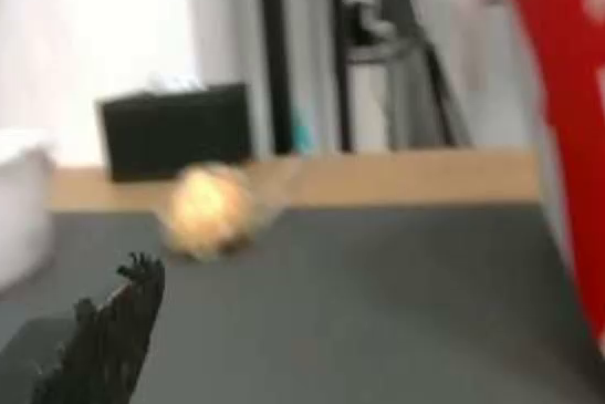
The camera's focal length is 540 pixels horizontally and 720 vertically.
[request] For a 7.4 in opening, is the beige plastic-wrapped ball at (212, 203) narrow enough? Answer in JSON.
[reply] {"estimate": true}
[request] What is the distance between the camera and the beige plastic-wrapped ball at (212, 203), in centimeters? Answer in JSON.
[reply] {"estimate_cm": 51.0}
